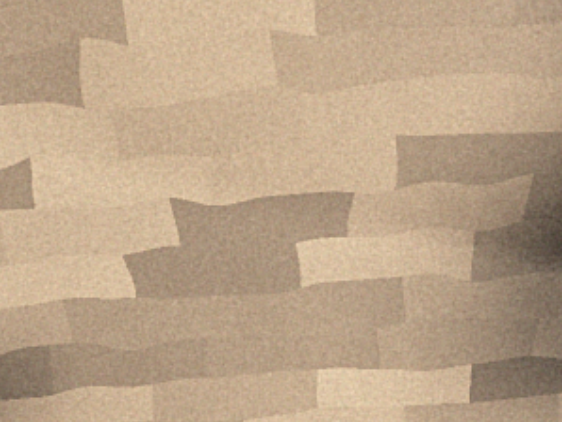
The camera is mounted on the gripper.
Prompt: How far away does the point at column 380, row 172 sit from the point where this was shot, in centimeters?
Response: It's 15.7 cm away.

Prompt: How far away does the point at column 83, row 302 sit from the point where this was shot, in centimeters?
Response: It's 16.5 cm away.

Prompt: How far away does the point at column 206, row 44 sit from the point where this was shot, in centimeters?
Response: It's 14.5 cm away.

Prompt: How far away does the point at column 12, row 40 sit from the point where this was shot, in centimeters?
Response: It's 14.2 cm away.

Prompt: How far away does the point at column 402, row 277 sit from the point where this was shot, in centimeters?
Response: It's 16.7 cm away.

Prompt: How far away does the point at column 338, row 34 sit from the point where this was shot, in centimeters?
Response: It's 14.5 cm away.

